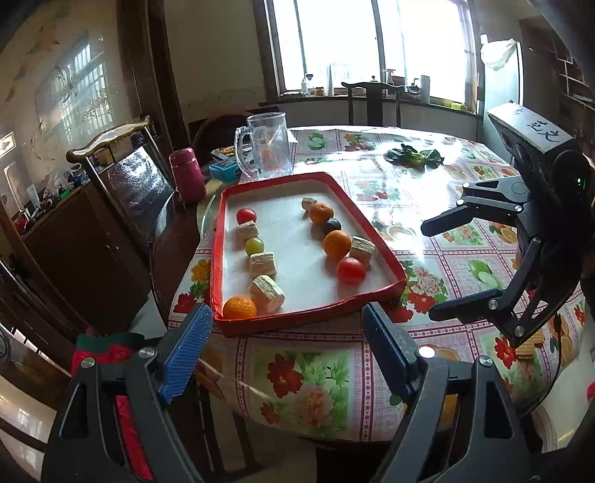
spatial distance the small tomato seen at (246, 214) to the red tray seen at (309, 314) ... 0.20 metres
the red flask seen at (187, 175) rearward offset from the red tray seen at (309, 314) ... 0.30 metres
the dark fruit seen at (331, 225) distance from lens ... 0.31 metres
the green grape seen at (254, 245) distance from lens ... 0.30 metres
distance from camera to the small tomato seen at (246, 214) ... 0.35 metres
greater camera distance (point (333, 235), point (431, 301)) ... point (333, 235)
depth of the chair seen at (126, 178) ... 0.57 metres
